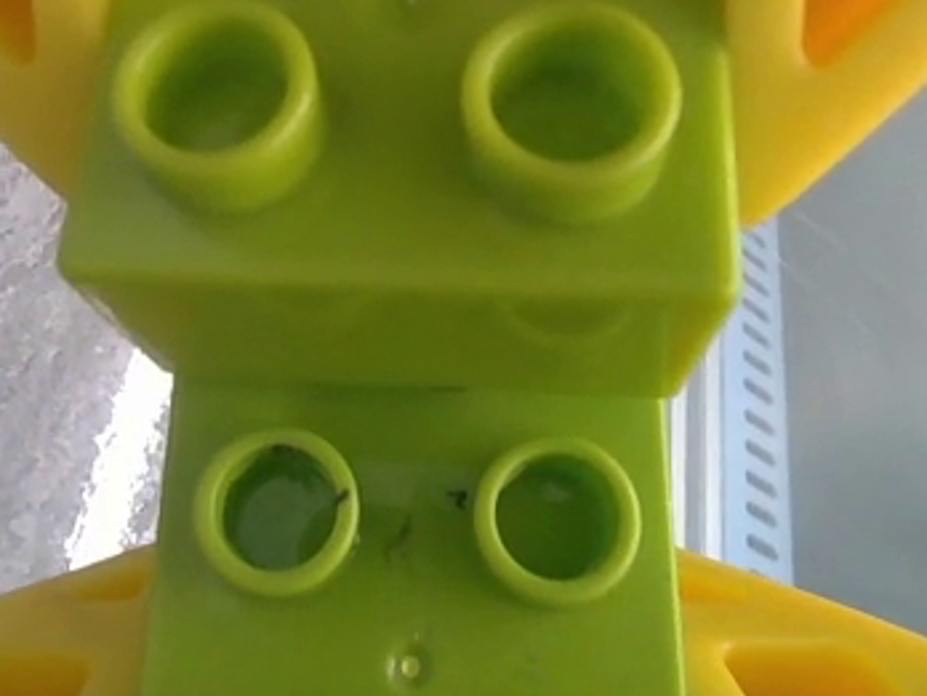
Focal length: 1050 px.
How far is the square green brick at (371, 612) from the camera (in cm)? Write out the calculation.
True size ≈ 3.1 cm
Endpoints: (150, 612), (677, 612)
Apparent size = 677 - 150 = 527 px
Distance from the camera = focal length * true size / apparent size = 1050 * 3.1 / 527 = 6.2 cm
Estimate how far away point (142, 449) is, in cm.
21.0
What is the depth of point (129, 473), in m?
0.206
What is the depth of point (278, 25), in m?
0.049
